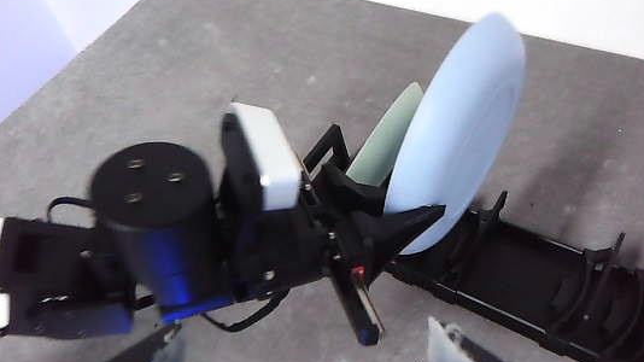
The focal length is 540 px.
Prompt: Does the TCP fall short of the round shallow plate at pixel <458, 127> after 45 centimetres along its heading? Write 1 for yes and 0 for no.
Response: 0

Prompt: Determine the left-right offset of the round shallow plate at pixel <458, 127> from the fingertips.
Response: 0.094 metres to the right, more or less.

